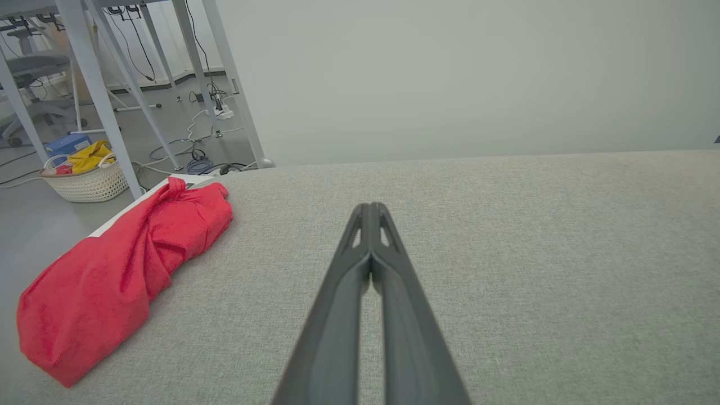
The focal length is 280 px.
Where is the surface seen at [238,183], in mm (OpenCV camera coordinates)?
(-197, -17, 449)

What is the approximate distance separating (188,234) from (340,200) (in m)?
0.179

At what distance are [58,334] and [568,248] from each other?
0.460 m

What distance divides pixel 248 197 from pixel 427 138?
17.35 inches

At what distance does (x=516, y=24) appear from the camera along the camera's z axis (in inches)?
20.02

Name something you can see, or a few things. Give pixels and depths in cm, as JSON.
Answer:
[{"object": "white woven basket", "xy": [88, 180], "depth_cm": 101.5}]

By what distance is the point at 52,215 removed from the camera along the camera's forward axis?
1.075 metres

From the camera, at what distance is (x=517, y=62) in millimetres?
548

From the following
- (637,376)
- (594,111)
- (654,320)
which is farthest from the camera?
(594,111)

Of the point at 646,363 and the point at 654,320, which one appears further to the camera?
the point at 654,320

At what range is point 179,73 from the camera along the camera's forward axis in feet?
8.043

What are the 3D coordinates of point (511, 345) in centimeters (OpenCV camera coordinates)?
(11.7, 11.7, 20.8)

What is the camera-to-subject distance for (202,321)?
249 millimetres

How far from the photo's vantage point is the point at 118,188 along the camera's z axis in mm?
1091

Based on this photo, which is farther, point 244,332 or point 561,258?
point 561,258

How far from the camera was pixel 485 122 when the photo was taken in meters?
0.627

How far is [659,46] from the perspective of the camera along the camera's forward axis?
502 millimetres

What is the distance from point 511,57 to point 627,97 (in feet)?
0.920
